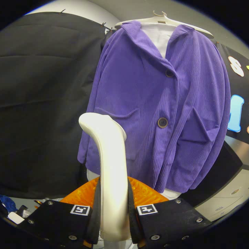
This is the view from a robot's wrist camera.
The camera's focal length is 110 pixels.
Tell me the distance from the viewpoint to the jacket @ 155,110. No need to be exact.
224 mm.
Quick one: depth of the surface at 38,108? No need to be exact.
572 mm.
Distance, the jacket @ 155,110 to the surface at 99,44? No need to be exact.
1017 mm.
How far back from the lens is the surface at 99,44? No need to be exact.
769 mm.
